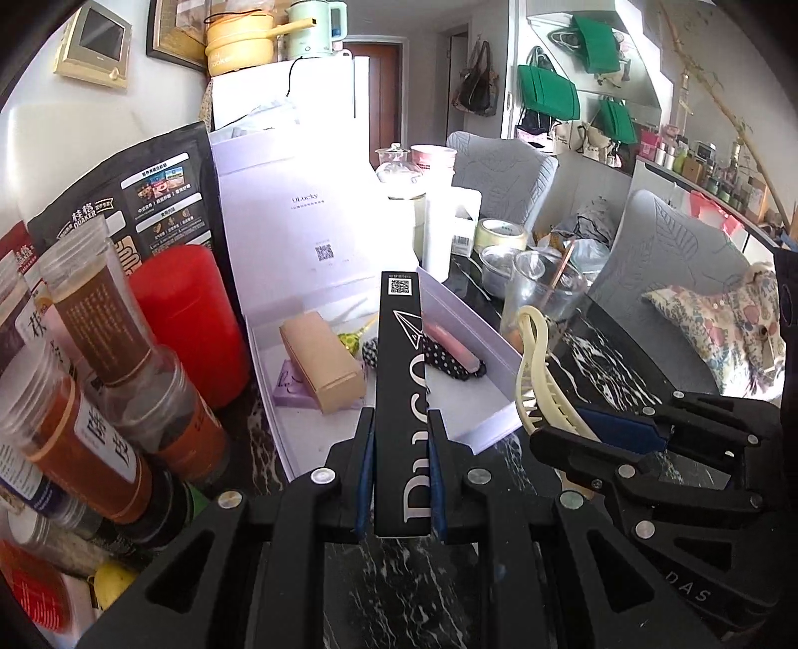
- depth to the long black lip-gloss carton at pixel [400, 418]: 0.106 meters.
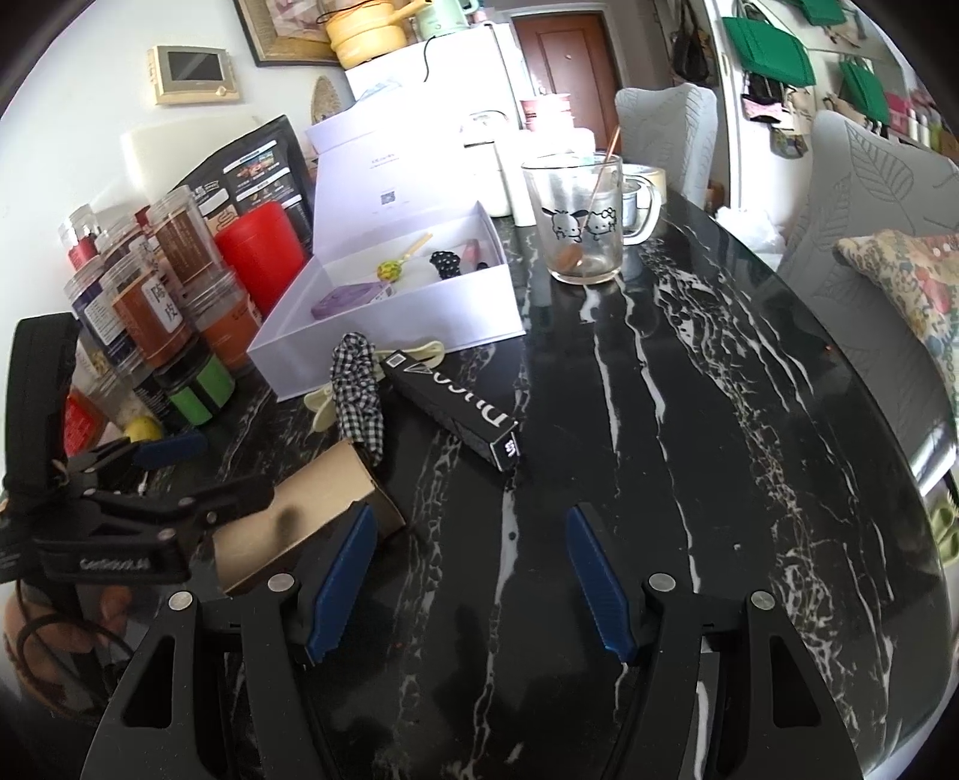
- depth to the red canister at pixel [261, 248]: 0.350 meters.
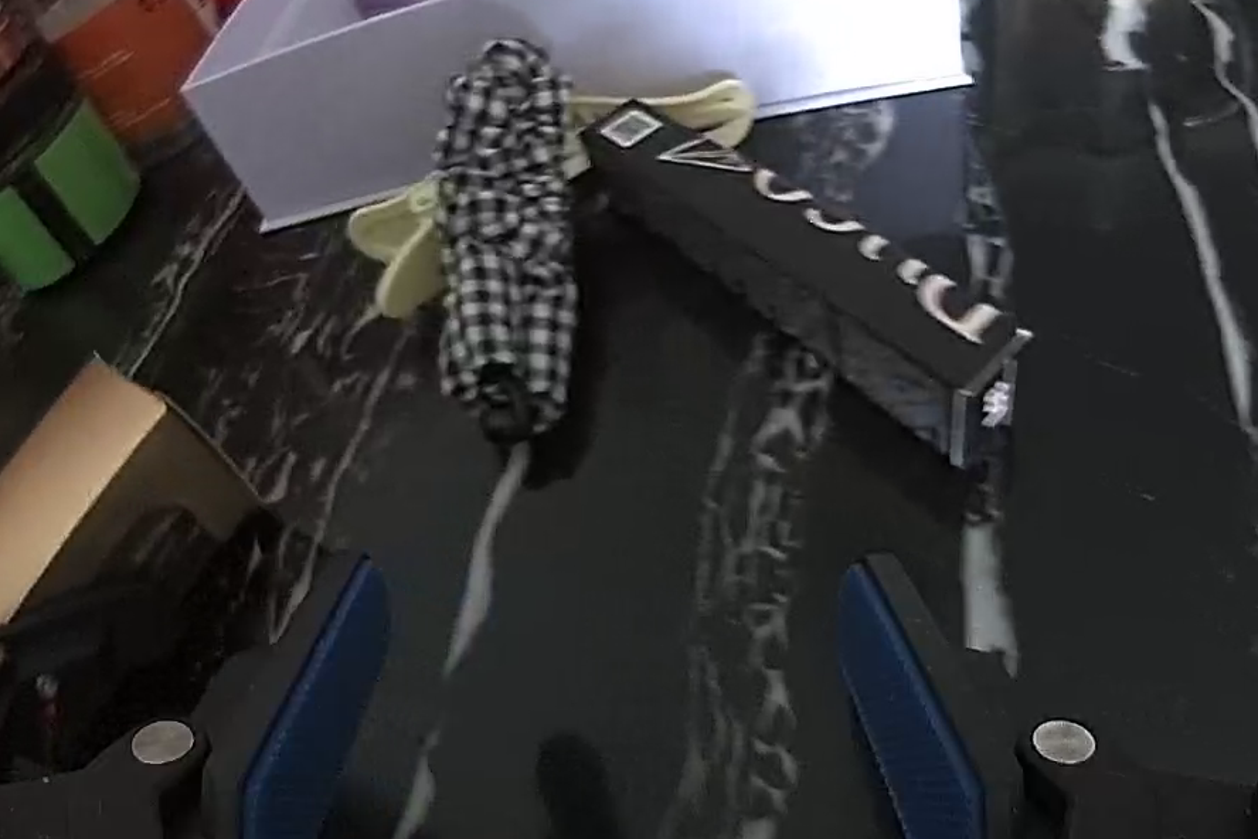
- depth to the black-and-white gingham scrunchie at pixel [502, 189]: 0.195 meters.
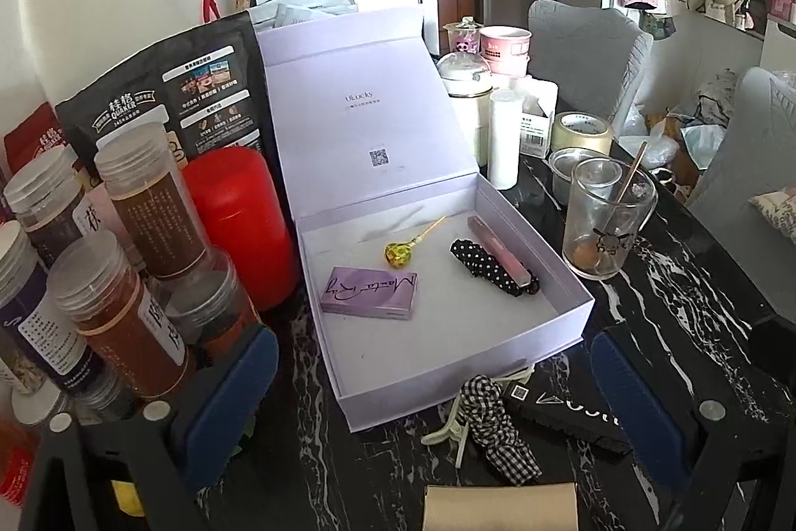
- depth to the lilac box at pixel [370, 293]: 0.372 meters.
